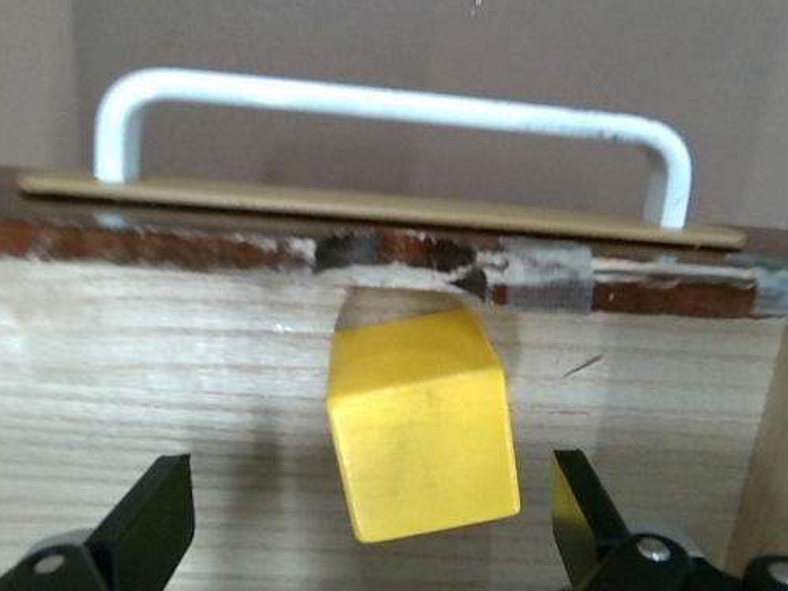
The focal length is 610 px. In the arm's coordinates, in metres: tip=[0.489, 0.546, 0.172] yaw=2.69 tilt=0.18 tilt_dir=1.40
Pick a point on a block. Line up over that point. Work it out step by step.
Block: pixel (424, 423)
Spot straight below the gripper: (373, 456)
Offset right in the image ~ 0.014 m
Offset up in the image ~ 0.009 m
Image right, in the arm's axes = (cos(yaw), sin(yaw)) = (cos(2.69), sin(2.69)) = (-0.900, 0.436)
Image up, in the arm's axes = (-sin(yaw), cos(yaw)) = (-0.436, -0.900)
Move = offset right * image right + offset up * image up = 0.014 * (-0.900, 0.436) + 0.009 * (-0.436, -0.900) = (-0.017, -0.002) m
Target = tip + move = (0.489, 0.546) + (-0.017, -0.002) = (0.472, 0.544) m
Length of the move = sqrt((-0.017)**2 + (-0.002)**2) = 0.017 m
Already lined up (within 0.02 m)? 0.017 < 0.02, so yes
